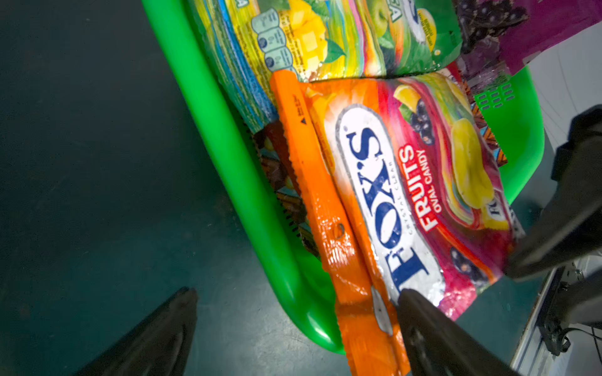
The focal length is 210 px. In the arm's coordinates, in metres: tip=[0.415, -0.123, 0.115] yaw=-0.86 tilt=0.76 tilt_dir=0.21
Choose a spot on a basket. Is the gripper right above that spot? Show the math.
Basket: pixel (302, 285)
Spot straight below the gripper: (295, 299)
Gap right in the picture ≈ 0.004 m
Gap up in the picture ≈ 0.006 m
Picture right, in the arm's axes = (cos(yaw), sin(yaw)) = (cos(-0.86), sin(-0.86)) = (0.652, -0.758)
Picture up, in the arm's axes = (-sin(yaw), cos(yaw)) = (0.758, 0.652)
Move = gap right × picture right + gap up × picture up = 0.004 × (0.652, -0.758) + 0.006 × (0.758, 0.652) = (0.007, 0.001) m
Target = tip + move = (0.415, -0.123) + (0.007, 0.001) = (0.422, -0.122) m
Distance to move = √(0.007² + 0.001²) = 0.007 m
Lined up (within 0.02 m)? 0.007 < 0.02, so yes
